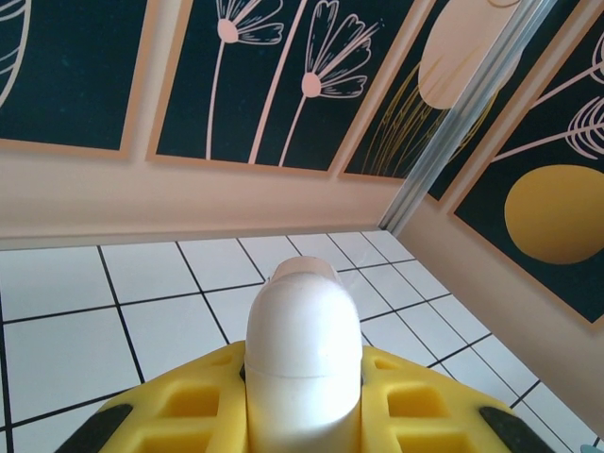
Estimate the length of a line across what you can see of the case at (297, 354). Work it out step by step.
Actual span: about 2.2 cm
Edge pixels: (244, 354), (361, 354)
Apparent span = 361 - 244 = 117 px
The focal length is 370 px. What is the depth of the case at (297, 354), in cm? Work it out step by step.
Depth = focal length * actual span / apparent span = 370 * 2.2 / 117 = 7.0 cm
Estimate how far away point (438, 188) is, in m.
0.82
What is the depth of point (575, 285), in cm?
63.8
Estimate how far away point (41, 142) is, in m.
0.39
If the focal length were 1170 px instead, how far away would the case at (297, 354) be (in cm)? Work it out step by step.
Depth = focal length * actual span / apparent span = 1170 * 2.2 / 117 = 22.0 cm
